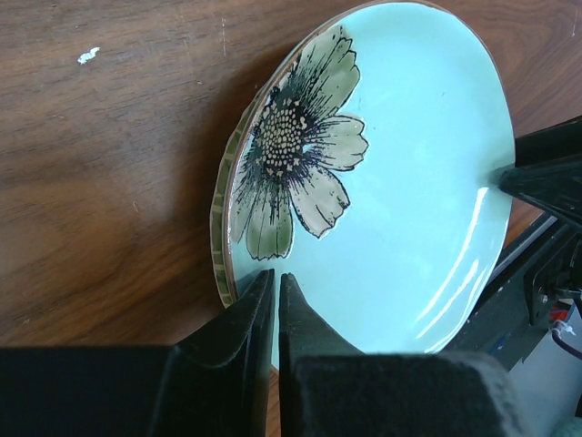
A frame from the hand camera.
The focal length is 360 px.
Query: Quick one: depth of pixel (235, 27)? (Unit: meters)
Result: About 0.152 m.
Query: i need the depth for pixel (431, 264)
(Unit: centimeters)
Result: Roughly 22.3 cm from the viewpoint.
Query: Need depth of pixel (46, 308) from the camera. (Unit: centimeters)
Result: Roughly 13.1 cm.
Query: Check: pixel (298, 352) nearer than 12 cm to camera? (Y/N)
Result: Y
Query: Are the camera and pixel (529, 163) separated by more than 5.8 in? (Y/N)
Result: Y
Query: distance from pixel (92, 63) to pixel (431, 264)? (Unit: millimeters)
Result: approx 204 mm
